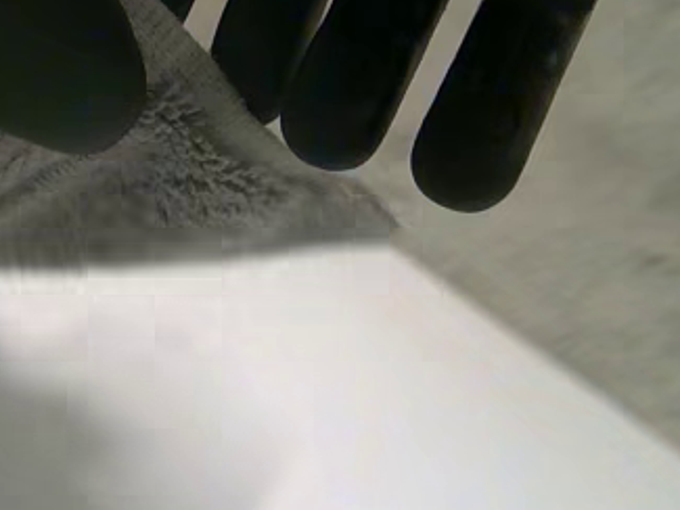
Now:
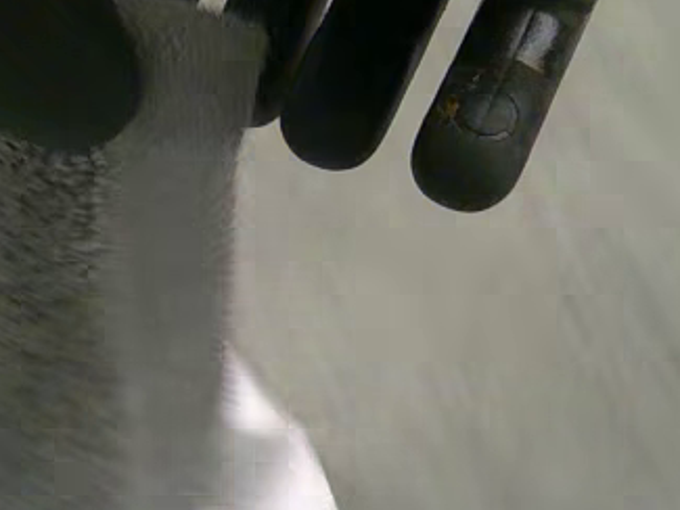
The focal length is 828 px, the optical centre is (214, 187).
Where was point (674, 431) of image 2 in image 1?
out of view
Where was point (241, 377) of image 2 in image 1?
out of view
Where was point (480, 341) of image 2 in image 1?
out of view
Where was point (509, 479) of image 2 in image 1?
out of view
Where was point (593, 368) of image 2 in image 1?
out of view
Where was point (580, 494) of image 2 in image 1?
out of view
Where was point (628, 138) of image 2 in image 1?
out of view
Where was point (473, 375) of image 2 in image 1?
out of view
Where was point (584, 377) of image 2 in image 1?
out of view
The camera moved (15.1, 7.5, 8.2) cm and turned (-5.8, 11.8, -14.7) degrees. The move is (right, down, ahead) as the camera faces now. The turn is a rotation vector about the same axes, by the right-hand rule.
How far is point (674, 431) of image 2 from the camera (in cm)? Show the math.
In image 1: out of view, so can't triangulate
Estimated depth ≈ 55.3 cm
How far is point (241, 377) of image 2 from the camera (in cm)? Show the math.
In image 1: out of view, so can't triangulate
Estimated depth ≈ 59.8 cm
